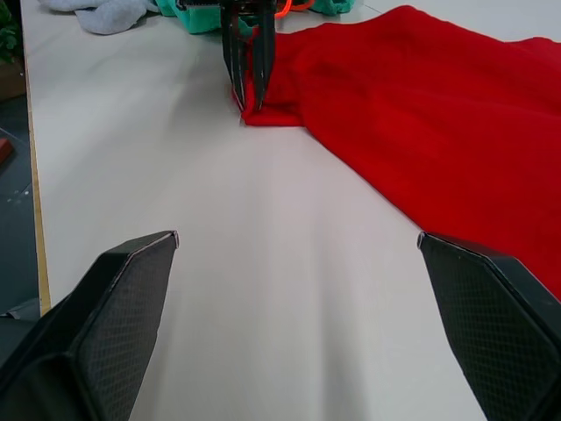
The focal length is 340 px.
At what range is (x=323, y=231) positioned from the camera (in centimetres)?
19.0

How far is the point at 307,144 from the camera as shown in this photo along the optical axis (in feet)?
0.79

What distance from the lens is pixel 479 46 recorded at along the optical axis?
30.3cm

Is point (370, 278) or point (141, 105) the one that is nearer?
point (370, 278)

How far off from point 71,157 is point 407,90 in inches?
10.06

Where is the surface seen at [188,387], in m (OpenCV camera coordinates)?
(-0.037, 0.073, 0.138)

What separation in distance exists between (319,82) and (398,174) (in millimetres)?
113

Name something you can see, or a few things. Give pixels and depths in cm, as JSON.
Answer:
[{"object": "socks", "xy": [101, 14], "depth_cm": 38.4}]

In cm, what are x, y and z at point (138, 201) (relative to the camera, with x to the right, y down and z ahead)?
(-8.8, -0.4, 21.3)

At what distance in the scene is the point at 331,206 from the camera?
0.20m

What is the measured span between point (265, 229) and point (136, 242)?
111 mm

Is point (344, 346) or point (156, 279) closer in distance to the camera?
point (156, 279)

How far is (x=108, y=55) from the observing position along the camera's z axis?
1.158 feet

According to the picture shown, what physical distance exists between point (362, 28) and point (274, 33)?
5.60 inches

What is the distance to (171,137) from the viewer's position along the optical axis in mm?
254

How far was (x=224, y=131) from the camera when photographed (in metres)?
0.26

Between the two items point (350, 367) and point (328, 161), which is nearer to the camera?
point (350, 367)

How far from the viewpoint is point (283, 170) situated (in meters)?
0.22
